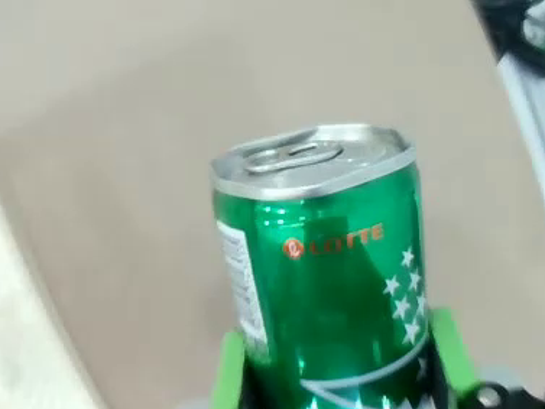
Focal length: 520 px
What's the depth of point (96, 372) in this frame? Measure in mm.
approx. 357 millimetres

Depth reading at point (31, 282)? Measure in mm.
approx. 342 millimetres

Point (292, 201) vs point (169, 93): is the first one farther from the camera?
no

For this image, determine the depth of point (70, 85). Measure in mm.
approx. 331 millimetres

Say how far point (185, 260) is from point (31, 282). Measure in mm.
approx. 116 millimetres

